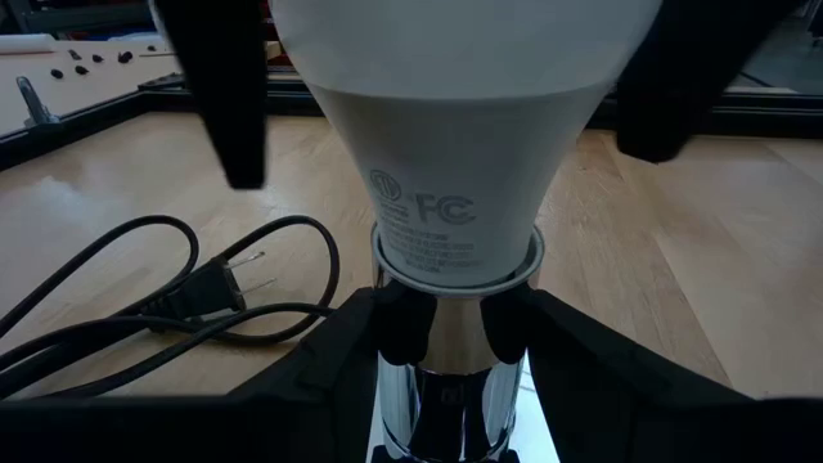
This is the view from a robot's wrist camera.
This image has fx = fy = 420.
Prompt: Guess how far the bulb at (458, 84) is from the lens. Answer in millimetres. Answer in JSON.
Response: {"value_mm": 52}

